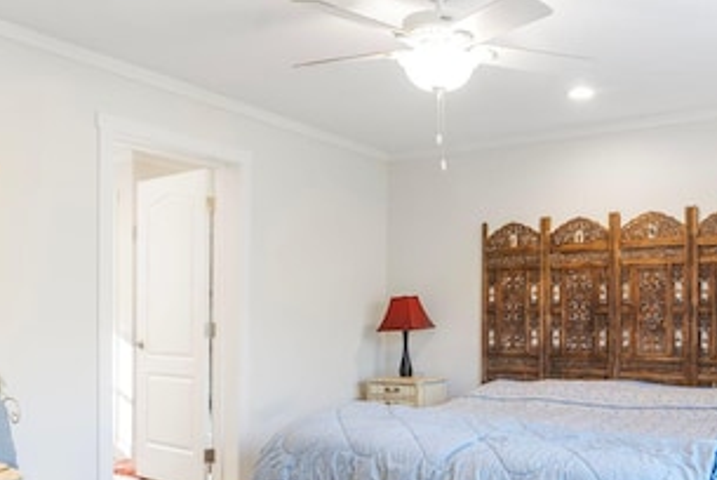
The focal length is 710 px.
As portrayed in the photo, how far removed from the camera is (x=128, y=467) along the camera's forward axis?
5.91 meters

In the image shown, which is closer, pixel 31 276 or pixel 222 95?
pixel 31 276

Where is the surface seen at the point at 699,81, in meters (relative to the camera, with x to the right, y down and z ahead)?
(2.01, -0.94, 4.01)

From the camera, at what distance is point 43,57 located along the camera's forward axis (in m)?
3.99

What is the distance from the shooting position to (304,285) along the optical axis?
5.34 metres

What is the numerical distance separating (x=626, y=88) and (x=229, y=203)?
2.65 metres

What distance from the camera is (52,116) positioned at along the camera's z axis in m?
4.02

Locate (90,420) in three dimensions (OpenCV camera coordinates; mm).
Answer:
(-1377, 967, 4039)

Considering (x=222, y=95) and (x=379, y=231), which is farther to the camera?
(x=379, y=231)

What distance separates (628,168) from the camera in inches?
193

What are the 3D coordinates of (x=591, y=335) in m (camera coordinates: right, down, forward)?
(1.68, 0.69, 4.91)

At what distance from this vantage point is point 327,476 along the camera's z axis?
3361 millimetres

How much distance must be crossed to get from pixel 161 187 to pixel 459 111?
2.17 m

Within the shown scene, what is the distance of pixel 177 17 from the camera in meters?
3.60

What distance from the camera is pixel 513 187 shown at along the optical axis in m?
5.48

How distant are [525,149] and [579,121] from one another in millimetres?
569

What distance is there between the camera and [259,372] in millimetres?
4934

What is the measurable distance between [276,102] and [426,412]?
7.53ft

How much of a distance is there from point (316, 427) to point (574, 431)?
1280 millimetres

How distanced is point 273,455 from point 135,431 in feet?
7.25

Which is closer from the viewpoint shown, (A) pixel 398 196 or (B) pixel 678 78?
(B) pixel 678 78

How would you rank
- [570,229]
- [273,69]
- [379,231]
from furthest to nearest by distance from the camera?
1. [379,231]
2. [570,229]
3. [273,69]

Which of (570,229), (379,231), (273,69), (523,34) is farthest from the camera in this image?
(379,231)
